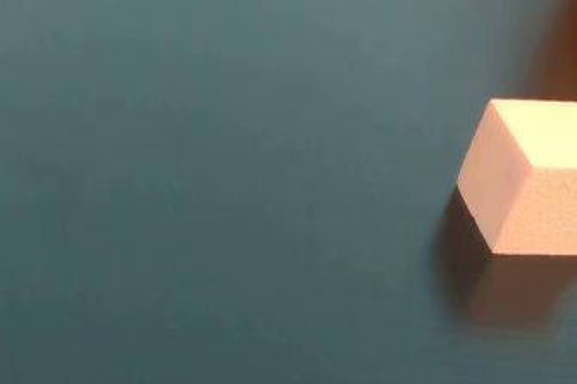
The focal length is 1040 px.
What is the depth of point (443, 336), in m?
0.306
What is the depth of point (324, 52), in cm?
42.7
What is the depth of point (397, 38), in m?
0.443
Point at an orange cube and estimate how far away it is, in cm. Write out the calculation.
Location: (545, 174)
Edge pixels: (545, 254), (548, 100)
Size in pixels = √((548 − 545)² + (254 − 100)²) = 154 px
True size ≈ 5.2 cm
Distance = focal length × true size / size in pixels = 1040 × 5.2 / 154 = 35.1 cm
